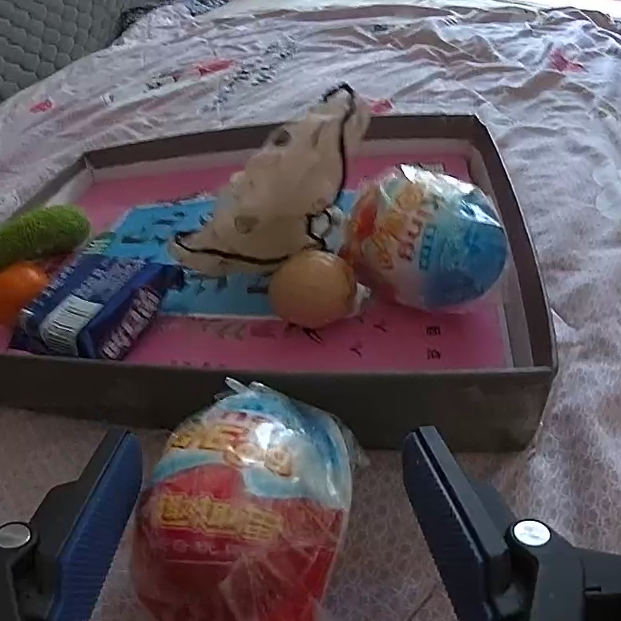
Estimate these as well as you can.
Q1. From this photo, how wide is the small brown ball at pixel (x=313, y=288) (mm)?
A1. 34

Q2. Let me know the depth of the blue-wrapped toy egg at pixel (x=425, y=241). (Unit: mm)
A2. 164

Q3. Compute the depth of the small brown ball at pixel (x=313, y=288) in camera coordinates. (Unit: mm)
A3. 186

